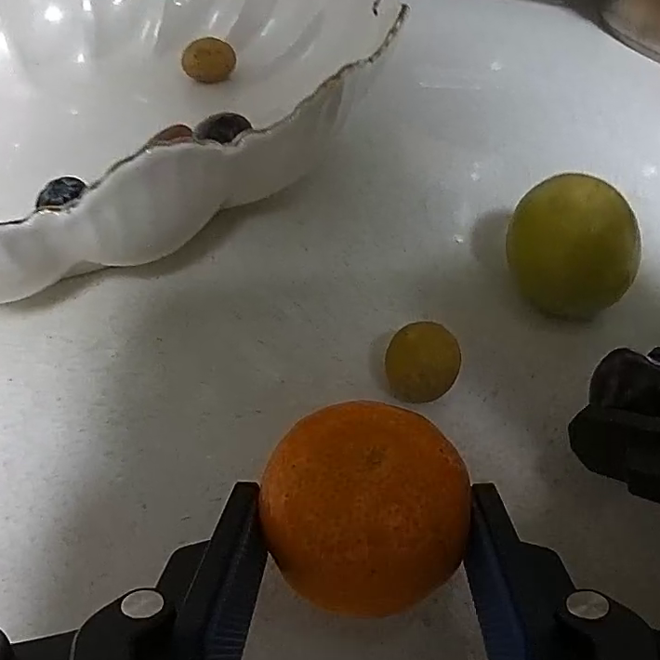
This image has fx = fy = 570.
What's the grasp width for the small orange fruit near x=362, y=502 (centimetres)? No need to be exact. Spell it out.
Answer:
Four centimetres
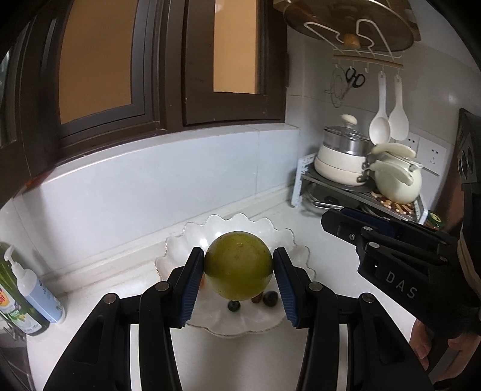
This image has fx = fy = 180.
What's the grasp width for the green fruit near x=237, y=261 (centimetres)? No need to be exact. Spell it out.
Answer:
Four centimetres
